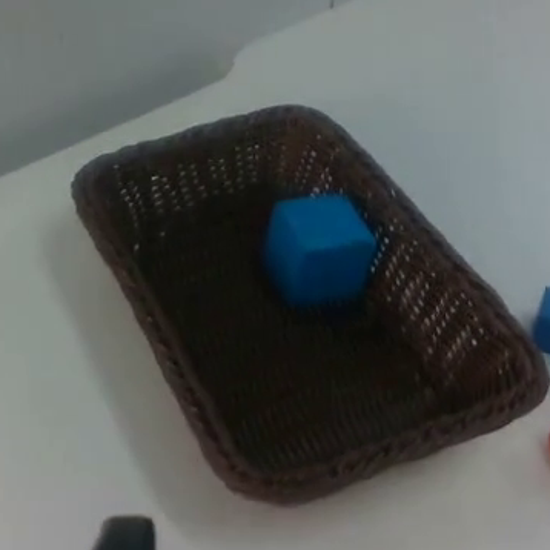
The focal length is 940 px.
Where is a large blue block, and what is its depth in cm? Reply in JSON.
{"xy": [318, 246], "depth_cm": 56.8}
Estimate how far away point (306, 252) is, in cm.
56.7
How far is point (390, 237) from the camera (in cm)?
58.6
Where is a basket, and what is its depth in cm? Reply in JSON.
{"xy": [304, 306], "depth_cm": 60.3}
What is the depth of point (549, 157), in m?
0.728
